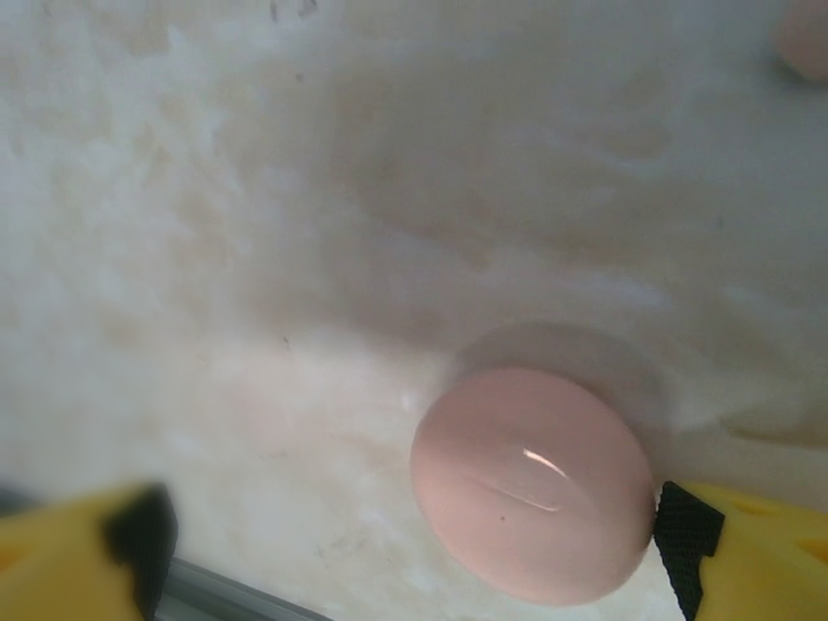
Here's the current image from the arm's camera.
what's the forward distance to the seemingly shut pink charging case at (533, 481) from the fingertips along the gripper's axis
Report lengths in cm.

0.8cm

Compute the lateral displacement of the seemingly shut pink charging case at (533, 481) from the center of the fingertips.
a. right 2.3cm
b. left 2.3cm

a

